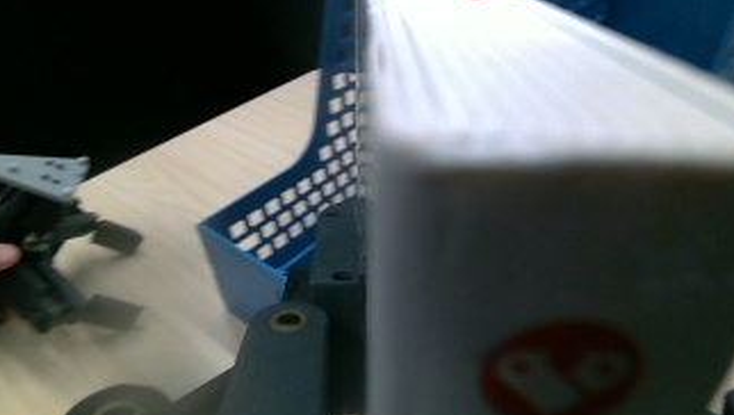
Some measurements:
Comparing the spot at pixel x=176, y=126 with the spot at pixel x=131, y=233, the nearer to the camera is the spot at pixel x=131, y=233.
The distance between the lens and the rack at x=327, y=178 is 44 centimetres.
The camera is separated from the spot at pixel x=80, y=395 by 34 centimetres.
